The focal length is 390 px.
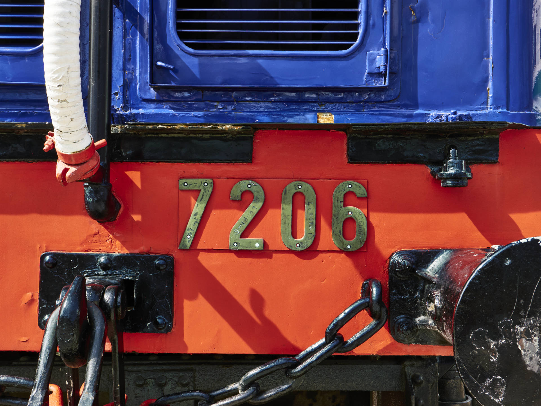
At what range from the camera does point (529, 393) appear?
3.32 ft

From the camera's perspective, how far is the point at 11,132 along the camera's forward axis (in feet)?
4.29

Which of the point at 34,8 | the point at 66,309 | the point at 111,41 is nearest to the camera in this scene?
the point at 66,309

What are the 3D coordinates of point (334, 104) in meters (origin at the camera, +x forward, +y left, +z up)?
(1.31, -0.21, 0.33)

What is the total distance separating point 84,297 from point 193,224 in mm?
394

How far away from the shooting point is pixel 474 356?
1004 mm

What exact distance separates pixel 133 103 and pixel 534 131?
4.41 feet

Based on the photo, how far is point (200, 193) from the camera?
131cm

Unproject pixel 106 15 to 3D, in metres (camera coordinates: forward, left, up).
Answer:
(1.19, 0.50, 0.57)

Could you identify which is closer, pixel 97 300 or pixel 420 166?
pixel 97 300

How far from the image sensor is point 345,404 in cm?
168

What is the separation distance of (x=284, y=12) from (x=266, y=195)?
68 cm

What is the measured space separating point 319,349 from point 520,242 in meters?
0.64

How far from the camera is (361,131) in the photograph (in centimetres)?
129

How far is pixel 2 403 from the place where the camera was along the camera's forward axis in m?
1.17

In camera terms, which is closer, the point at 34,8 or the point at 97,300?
the point at 97,300

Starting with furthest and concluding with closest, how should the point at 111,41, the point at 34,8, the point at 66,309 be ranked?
the point at 34,8 → the point at 111,41 → the point at 66,309

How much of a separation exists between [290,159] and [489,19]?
80cm

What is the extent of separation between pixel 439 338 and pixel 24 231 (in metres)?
1.42

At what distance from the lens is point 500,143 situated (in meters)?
1.33

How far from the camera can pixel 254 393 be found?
47.1 inches

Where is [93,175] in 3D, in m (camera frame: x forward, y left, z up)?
(1.17, 0.53, 0.08)

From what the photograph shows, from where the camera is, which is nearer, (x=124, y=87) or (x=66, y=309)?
(x=66, y=309)
